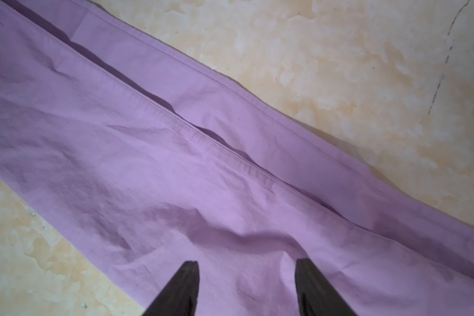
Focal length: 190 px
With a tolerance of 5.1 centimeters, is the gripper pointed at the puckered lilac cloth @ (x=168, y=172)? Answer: no
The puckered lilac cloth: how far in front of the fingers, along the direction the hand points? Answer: 12.5 centimeters
